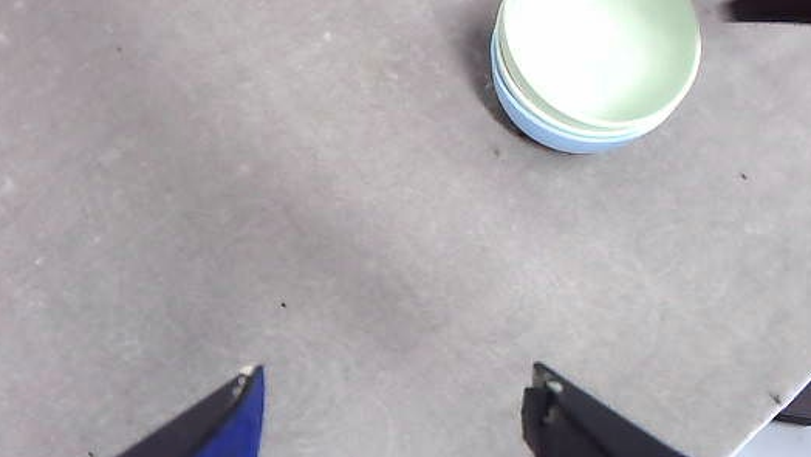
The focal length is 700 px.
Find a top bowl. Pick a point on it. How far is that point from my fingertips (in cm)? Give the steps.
Where the fingertips would meet: pixel (396, 389), depth ≈ 13.3 cm
Top bowl: pixel (599, 25), depth ≈ 53.7 cm
Forward = object depth - fingertip depth = 53.7 - 13.3 = 40.4 cm
Right of the fingertips ≈ 15.5 cm
Down from the fingertips ≈ -19.6 cm
Total distance = √(forward² + right² + down²) = √(40.4² + 15.5² + (-19.6)²) = 47.5 cm
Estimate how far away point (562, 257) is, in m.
0.496
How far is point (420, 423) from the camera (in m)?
0.449
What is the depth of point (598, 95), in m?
0.526
